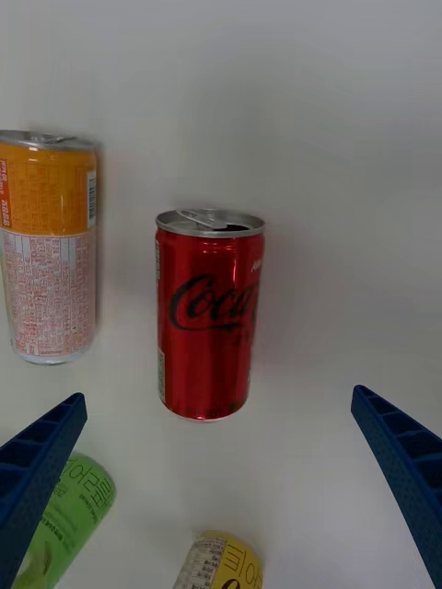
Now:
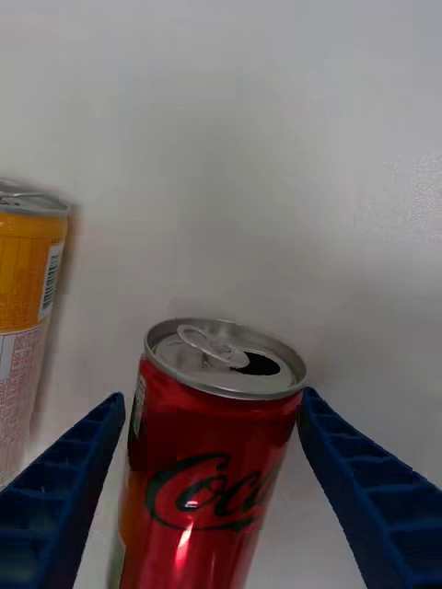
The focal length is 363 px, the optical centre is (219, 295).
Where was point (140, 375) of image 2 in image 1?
[156, 240]
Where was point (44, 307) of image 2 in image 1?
[90, 218]
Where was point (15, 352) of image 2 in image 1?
[77, 249]
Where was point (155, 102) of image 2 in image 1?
[141, 53]
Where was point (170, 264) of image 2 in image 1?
[171, 175]
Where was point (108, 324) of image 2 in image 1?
[136, 228]
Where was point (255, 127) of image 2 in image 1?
[213, 59]
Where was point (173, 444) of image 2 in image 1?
[179, 275]
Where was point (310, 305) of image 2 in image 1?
[271, 186]
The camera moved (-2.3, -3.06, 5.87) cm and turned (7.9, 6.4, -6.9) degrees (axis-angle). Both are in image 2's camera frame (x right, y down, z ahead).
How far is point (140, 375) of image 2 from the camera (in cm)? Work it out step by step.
In image 1: (156, 240)
Lens distortion: small
With the camera's turn undone = (156, 240) rotated by (-7.9, -6.4, 6.9) degrees = (119, 280)
Parallax in y = 280 - 375 = -95 px
Pixels from centre = 280 - 295 = -15 px
Depth = (focal length * move down - pixels from centre * move ahead) / parallax = (363 * (-3.06) - (-15) * 5.87) / (-95) = (-1110.78 - (-88.05)) / (-95) = -1022.73 / (-95) = 10.8 cm
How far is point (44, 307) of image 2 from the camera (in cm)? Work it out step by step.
In image 1: (90, 218)
Lens distortion: small
With the camera's turn undone = (90, 218) rotated by (-7.9, -6.4, 6.9) degrees = (54, 249)
Parallax in y = 249 - 307 = -58 px
Pixels from centre = 249 - 295 = -46 px
Depth = (focal length * move down - pixels from centre * move ahead) / parallax = (363 * (-3.06) - (-46) * 5.87) / (-58) = (-1110.78 - (-270.02)) / (-58) = -840.76 / (-58) = 14.5 cm
